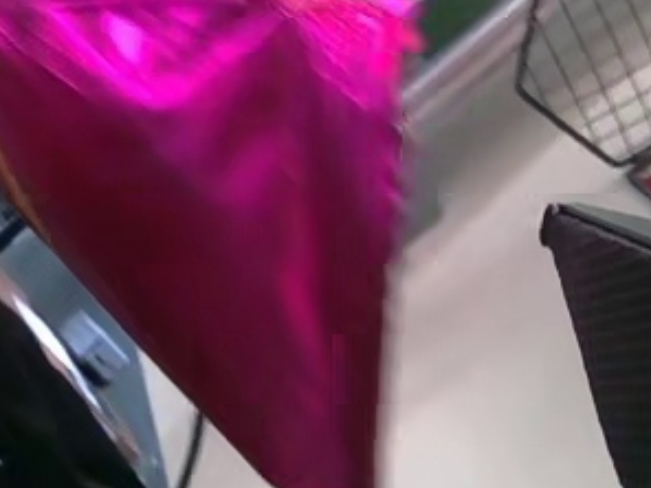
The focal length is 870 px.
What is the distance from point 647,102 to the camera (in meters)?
0.465

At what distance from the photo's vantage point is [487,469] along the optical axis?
0.353 meters

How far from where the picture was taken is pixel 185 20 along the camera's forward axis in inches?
3.56

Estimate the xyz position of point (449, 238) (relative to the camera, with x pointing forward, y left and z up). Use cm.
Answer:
(47.4, -6.3, 0.4)

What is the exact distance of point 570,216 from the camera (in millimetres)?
105

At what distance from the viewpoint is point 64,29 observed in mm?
93

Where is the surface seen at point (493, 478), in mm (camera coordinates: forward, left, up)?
(348, -61, -87)

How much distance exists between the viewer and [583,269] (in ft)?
0.334

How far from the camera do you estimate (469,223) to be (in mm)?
474

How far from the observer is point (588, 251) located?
3.96 inches

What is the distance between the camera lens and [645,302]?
89 millimetres
